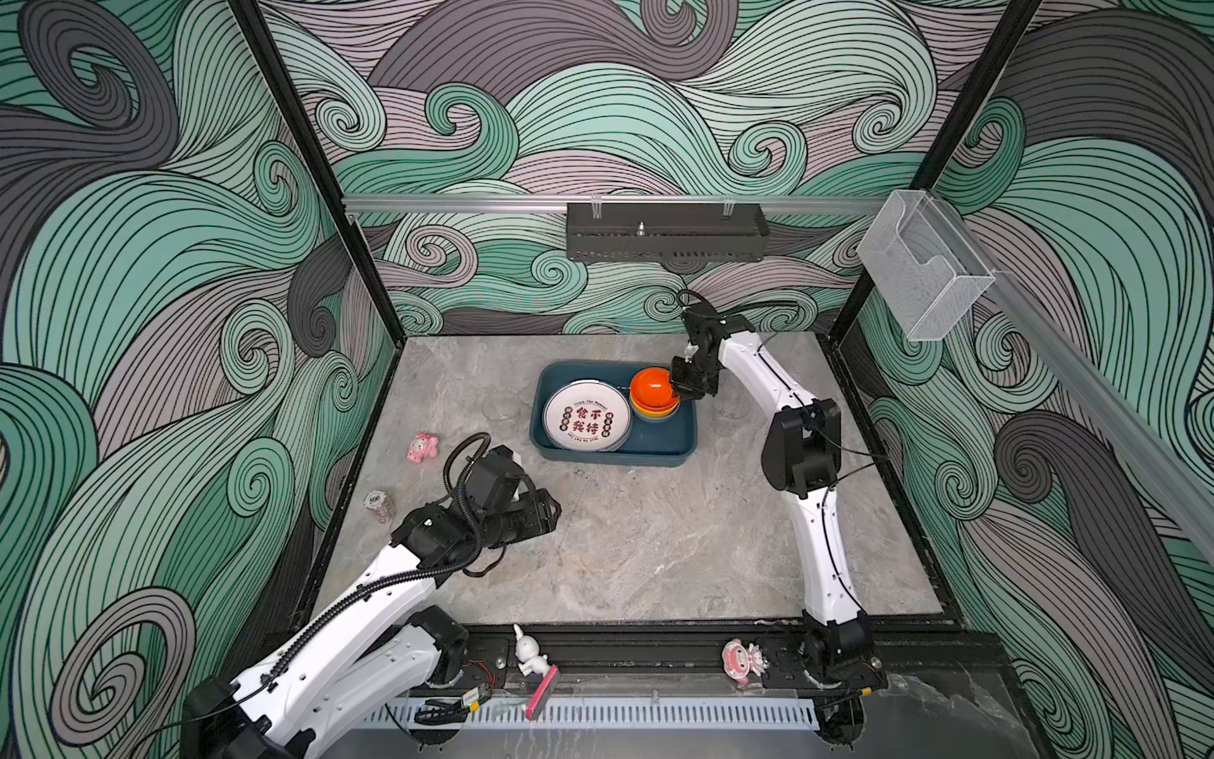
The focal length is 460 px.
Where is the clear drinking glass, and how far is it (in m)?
(502, 410), 1.053 m
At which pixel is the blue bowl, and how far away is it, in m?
(642, 417), 1.030 m
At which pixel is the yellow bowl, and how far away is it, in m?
(648, 415), 1.030 m
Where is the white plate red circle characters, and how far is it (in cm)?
(589, 415), 104.4 cm
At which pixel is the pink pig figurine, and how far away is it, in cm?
(740, 660), 72.2 cm
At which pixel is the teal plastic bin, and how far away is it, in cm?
(582, 410), 105.7 cm
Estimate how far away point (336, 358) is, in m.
0.999
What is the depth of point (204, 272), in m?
0.664
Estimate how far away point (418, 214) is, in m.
1.025
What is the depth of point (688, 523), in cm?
91.2
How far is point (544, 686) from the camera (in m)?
0.686
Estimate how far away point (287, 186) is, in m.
0.848
